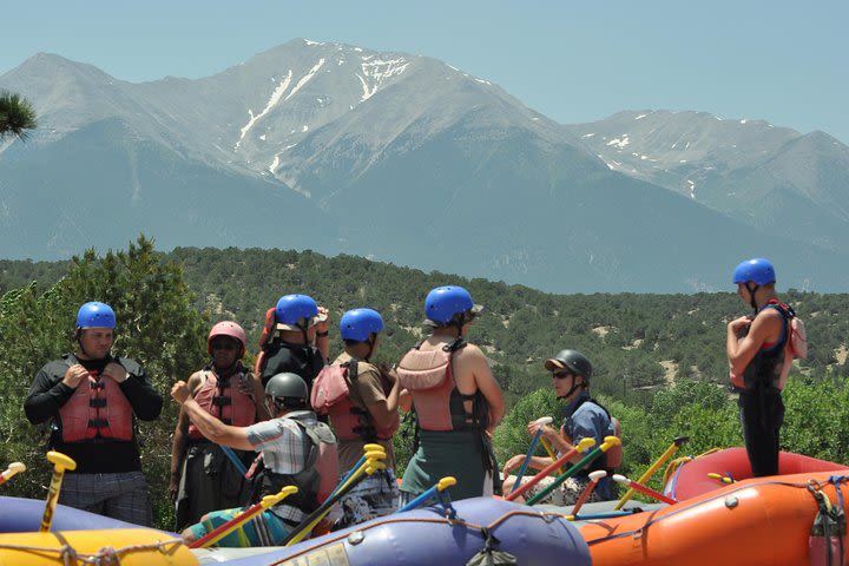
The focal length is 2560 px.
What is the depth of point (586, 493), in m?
14.148
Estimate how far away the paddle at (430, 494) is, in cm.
1121.1
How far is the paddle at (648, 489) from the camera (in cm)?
1418.7
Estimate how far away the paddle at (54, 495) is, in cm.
1057.8
